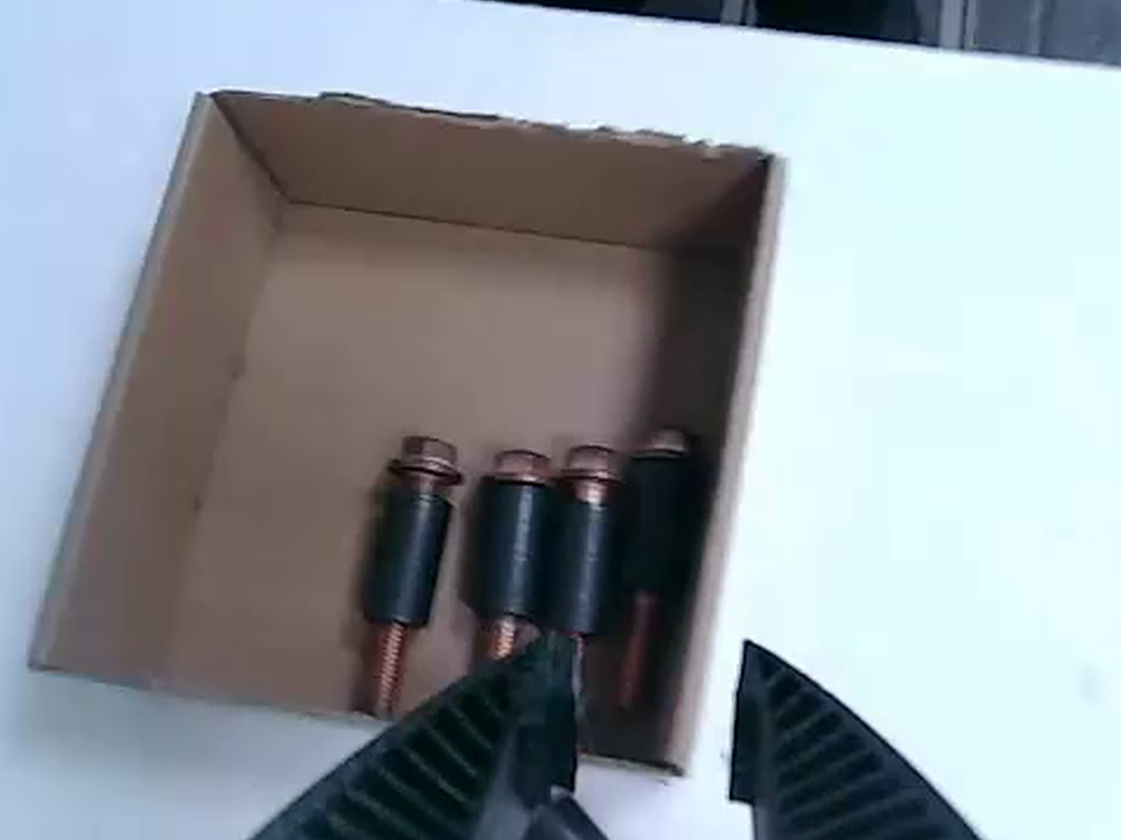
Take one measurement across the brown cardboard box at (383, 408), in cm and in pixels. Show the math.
Physical span ≈ 15.1 cm
Opposite edges: (113, 368), (739, 462)
Span in the image = √((739 − 113)² + (462 − 368)²) = 633 px
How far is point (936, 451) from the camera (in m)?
0.290
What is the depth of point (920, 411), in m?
0.293
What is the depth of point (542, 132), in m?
0.264
